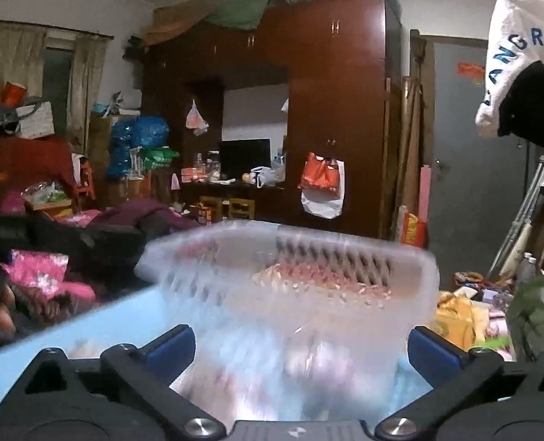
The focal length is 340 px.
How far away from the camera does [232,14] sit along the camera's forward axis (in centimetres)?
273.6

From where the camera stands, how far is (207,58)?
300.2 centimetres

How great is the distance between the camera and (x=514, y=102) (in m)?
0.85

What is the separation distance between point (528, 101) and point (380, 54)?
61.92 inches

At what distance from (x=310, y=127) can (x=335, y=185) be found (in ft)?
1.69

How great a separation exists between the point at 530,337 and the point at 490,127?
0.69m

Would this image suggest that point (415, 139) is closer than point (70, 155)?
Yes

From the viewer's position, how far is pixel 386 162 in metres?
2.31

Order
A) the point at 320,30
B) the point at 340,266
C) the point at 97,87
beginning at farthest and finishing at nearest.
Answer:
the point at 97,87
the point at 320,30
the point at 340,266

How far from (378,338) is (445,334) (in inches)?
27.34

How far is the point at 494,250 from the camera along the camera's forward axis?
7.153ft

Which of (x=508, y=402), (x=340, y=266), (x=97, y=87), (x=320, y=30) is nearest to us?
(x=508, y=402)

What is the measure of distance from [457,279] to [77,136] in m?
3.87

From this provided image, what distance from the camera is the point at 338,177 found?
7.923 ft

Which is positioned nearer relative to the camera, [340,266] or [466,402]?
[466,402]

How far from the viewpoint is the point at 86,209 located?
3.27 meters

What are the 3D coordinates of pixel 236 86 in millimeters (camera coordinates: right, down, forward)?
(-385, -1407, 3314)

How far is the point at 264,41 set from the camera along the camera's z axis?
104.06 inches

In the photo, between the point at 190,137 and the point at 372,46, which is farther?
the point at 190,137

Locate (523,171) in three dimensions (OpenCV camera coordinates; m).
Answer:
(1.900, -0.424, 2.021)

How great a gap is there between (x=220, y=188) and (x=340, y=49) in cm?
164.1

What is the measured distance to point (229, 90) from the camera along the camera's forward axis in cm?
346.5

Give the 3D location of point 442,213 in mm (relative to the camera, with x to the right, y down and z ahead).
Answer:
(1319, -69, 2384)
